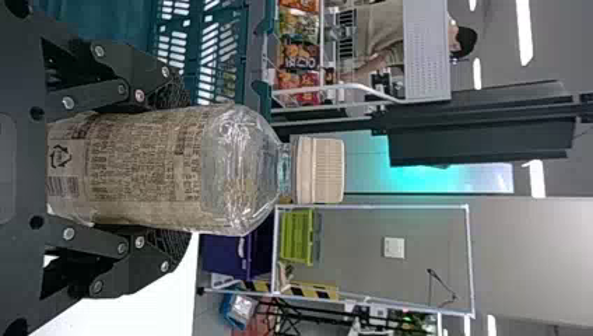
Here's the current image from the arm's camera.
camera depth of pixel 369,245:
2.045 m.
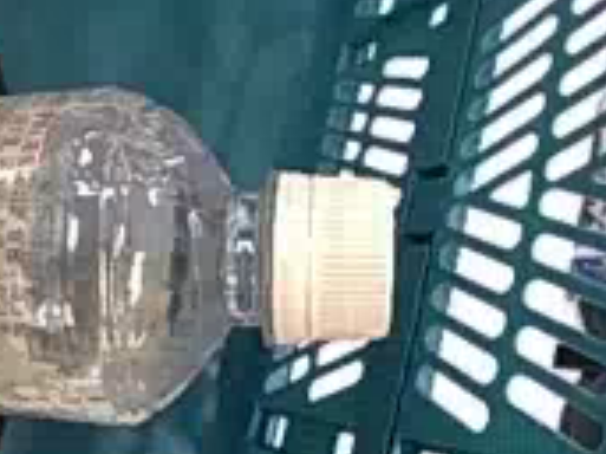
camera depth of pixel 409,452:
0.241 m.
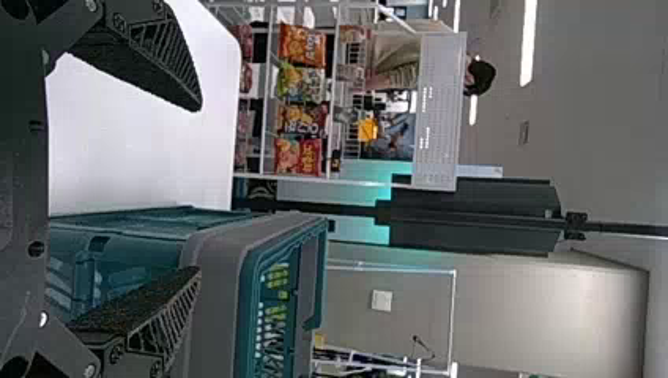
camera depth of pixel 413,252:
2.220 m.
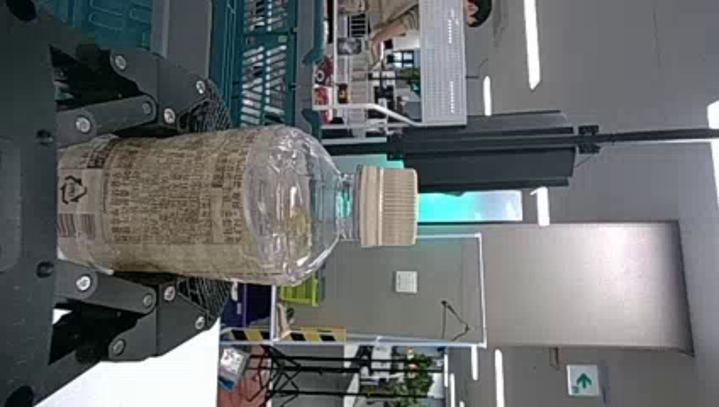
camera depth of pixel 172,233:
0.126 m.
